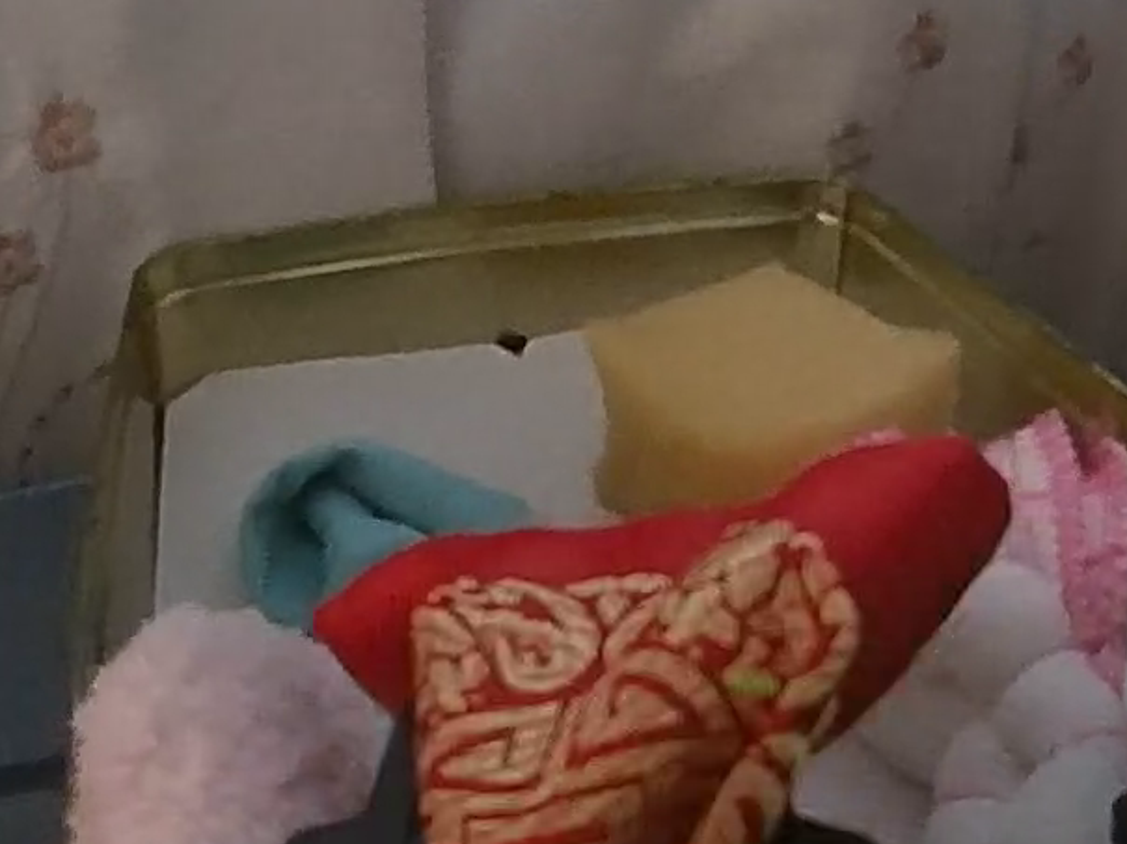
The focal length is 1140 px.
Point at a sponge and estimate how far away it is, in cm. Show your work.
Pixel: (729, 382)
Endpoints: (605, 435), (914, 329)
Apparent span = √((914 - 605)² + (435 - 329)²) = 327 px
True span ≈ 7.2 cm
Distance = focal length · true span / apparent span = 1140 · 7.2 / 327 = 25.1 cm
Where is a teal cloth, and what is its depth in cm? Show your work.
Pixel: (336, 509)
Endpoints: (240, 572), (448, 471)
Apparent span = √((448 - 240)² + (572 - 471)²) = 231 px
True span ≈ 4.6 cm
Distance = focal length · true span / apparent span = 1140 · 4.6 / 231 = 22.7 cm
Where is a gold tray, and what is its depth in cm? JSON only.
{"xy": [440, 274], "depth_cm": 30.0}
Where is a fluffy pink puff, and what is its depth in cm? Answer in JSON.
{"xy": [222, 736], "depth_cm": 12.5}
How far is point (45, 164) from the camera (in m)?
0.248
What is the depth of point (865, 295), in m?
0.307
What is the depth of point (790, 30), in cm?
29.0
